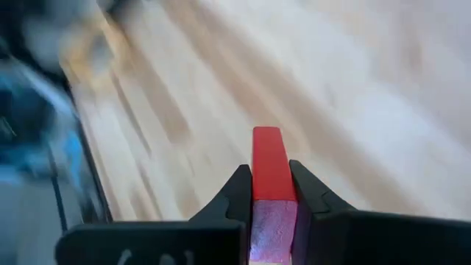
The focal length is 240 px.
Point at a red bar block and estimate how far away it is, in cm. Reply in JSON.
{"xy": [275, 203], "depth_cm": 7.6}
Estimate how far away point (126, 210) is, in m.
0.445
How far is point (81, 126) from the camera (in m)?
0.609
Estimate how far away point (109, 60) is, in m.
0.599
